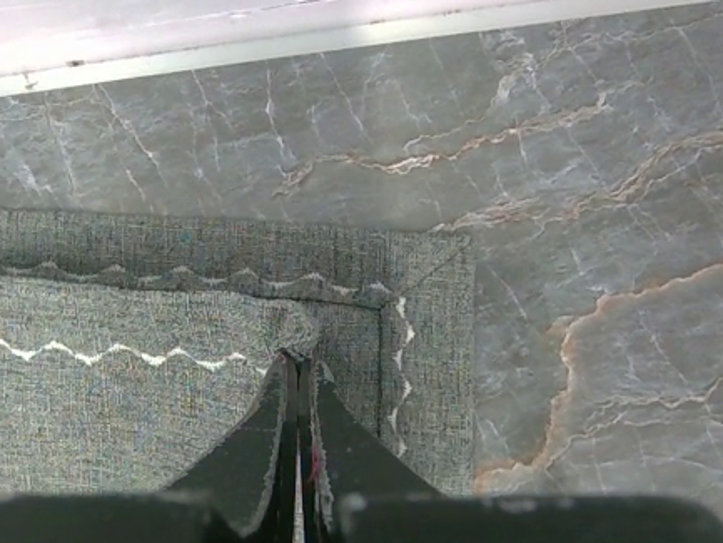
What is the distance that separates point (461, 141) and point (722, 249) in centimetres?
9.0

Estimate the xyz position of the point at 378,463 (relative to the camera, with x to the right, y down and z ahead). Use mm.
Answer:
(2, 26, 88)

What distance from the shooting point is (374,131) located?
221 millimetres

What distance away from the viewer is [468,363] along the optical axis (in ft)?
0.696

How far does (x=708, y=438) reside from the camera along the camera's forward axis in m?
0.211

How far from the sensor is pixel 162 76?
22.2 centimetres

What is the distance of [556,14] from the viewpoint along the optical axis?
227 millimetres

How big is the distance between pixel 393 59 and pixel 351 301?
84 millimetres

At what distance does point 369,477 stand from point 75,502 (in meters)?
0.055

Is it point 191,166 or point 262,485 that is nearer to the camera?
point 262,485

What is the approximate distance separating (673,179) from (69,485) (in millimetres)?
210

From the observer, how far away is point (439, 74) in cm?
22.4

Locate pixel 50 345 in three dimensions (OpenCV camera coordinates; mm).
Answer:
(-88, 21, 177)

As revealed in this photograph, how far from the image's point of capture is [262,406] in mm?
112

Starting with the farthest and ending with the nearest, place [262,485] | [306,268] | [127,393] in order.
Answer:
[306,268], [127,393], [262,485]

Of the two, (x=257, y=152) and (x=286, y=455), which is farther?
(x=257, y=152)

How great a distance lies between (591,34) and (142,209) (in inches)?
6.39

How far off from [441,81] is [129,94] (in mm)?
107

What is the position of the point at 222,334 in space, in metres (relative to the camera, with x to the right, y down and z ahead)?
(-0.038, 0.018, 0.177)

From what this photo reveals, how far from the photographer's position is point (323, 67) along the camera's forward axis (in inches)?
8.79

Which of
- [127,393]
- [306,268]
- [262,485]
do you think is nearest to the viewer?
[262,485]

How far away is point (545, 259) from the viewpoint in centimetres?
21.7
